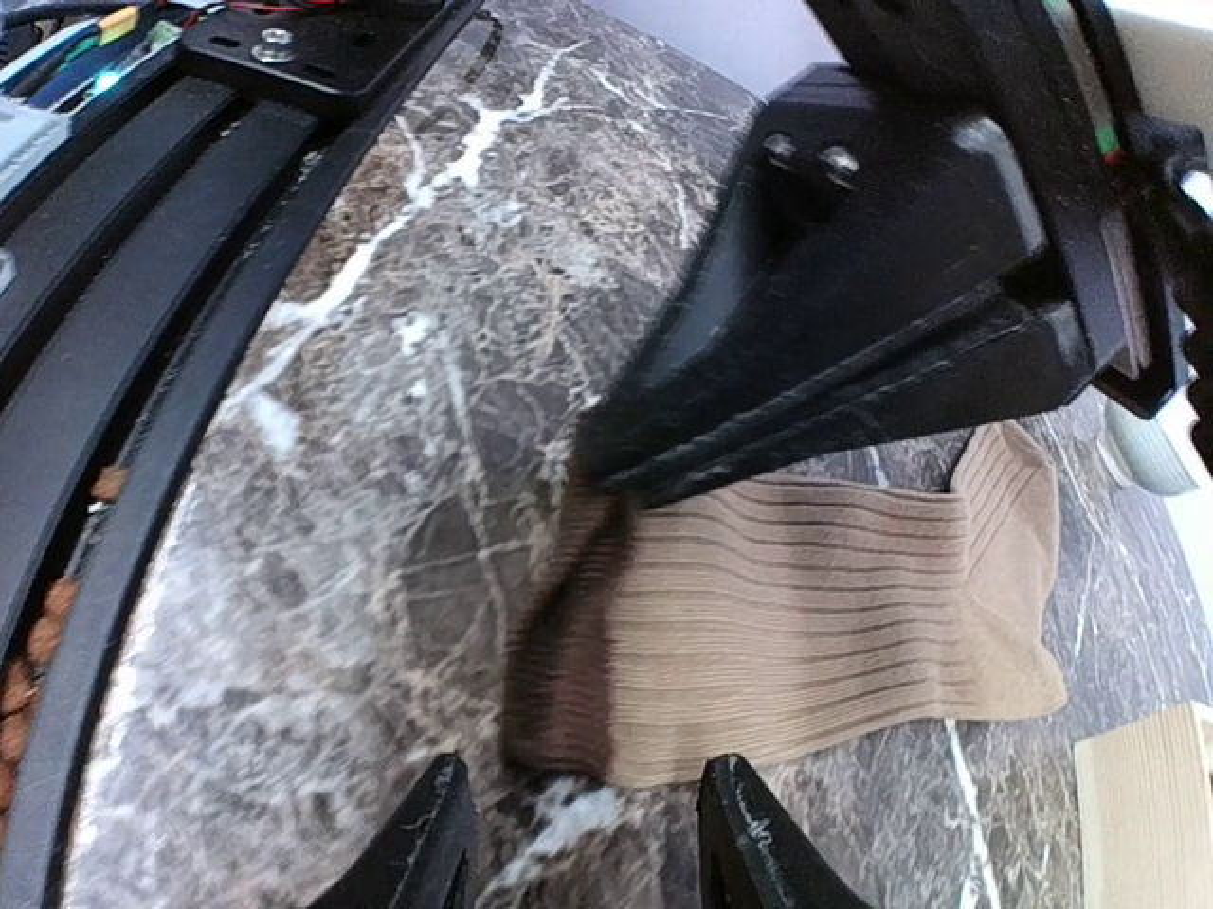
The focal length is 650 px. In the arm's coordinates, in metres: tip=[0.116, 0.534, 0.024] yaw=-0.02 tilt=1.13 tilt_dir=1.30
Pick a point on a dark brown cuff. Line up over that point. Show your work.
Dark brown cuff: pixel (571, 663)
Where the gripper would land: (552, 793)
Gap right in the image: about 0.001 m
Gap up in the image: about 0.025 m
Image right, in the arm's axes = (cos(yaw), sin(yaw)) = (cos(-0.02), sin(-0.02)) = (1.000, -0.020)
Image up, in the arm's axes = (-sin(yaw), cos(yaw)) = (0.020, 1.000)
Move = gap right * image right + gap up * image up = 0.001 * (1.000, -0.020) + 0.025 * (0.020, 1.000) = (0.002, 0.025) m
Target = tip + move = (0.116, 0.534) + (0.002, 0.025) = (0.118, 0.559) m
Length of the move = sqrt(0.002^2 + 0.025^2) = 0.025 m
Lined up to begin with (within 0.02 m)? 0.025 >= 0.02, so no
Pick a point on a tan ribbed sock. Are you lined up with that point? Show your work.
Tan ribbed sock: pixel (834, 606)
Where the gripper would land: (552, 793)
Gap right in the image: about 0.078 m
Gap up in the image: about 0.049 m
Image right, in the arm's axes = (cos(yaw), sin(yaw)) = (cos(-0.02), sin(-0.02)) = (1.000, -0.020)
Image up, in the arm's axes = (-sin(yaw), cos(yaw)) = (0.020, 1.000)
Move = gap right * image right + gap up * image up = 0.078 * (1.000, -0.020) + 0.049 * (0.020, 1.000) = (0.079, 0.047) m
Target = tip + move = (0.116, 0.534) + (0.079, 0.047) = (0.195, 0.581) m
Length of the move = sqrt(0.079^2 + 0.047^2) = 0.092 m
Lined up (within 0.02 m)? 0.092 >= 0.02, so no
